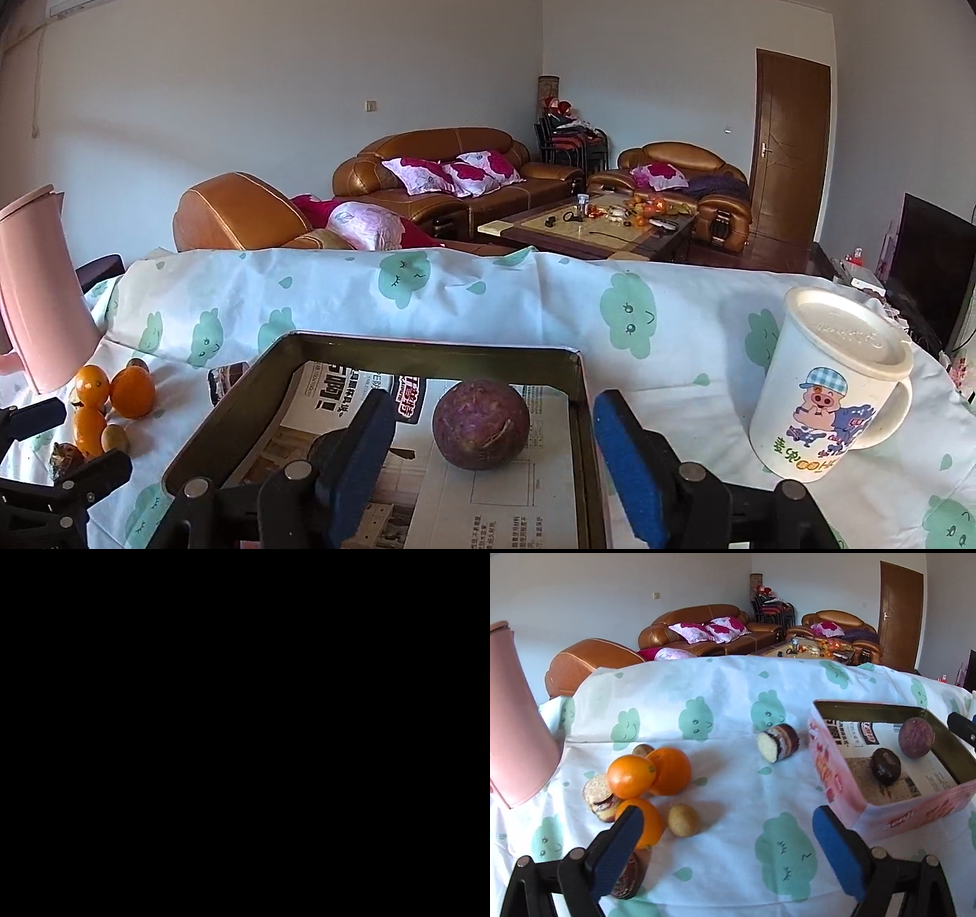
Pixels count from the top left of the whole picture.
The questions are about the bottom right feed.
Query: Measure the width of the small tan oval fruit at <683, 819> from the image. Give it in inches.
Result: Around 0.9 in across.
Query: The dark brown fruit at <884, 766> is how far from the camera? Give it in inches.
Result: The dark brown fruit at <884, 766> sits about 6.6 in away.
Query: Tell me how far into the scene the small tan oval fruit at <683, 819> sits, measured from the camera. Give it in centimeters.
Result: Roughly 14.7 cm.
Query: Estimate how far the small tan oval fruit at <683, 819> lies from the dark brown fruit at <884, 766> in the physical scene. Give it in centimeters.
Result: Straight line: 18.6 cm.
